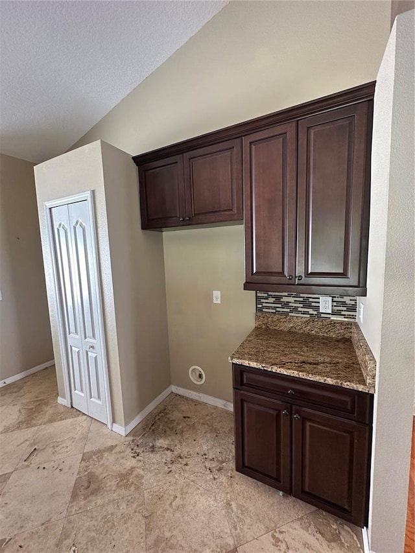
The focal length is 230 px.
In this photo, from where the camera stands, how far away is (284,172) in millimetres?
1464

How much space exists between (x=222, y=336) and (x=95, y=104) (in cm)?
280

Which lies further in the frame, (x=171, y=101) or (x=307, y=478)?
(x=171, y=101)

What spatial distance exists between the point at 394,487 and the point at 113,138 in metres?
3.59

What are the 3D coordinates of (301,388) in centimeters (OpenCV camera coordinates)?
(53, 63, 130)

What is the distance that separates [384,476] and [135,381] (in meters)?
1.85

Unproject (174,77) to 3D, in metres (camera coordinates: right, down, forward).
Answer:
(-0.31, -1.86, 2.18)

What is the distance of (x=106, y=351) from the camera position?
2020 millimetres

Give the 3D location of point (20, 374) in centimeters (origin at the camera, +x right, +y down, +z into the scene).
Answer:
(-249, 130, 310)

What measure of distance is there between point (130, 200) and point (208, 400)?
84.1 inches

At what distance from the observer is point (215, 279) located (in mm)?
2230

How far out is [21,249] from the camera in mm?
3133

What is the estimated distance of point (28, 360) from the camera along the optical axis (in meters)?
3.19

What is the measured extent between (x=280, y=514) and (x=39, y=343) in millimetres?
3461

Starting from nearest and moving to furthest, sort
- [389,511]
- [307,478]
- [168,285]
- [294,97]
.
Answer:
[389,511] → [307,478] → [294,97] → [168,285]

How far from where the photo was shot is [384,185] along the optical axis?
103 cm

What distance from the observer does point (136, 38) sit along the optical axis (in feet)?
6.43

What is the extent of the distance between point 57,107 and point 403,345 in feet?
11.6

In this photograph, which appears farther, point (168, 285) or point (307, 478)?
point (168, 285)

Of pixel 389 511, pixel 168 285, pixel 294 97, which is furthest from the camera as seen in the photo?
pixel 168 285

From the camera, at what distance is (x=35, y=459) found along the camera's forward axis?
184 cm

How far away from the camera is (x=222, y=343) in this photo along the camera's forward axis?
2.29m

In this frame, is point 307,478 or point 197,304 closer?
point 307,478
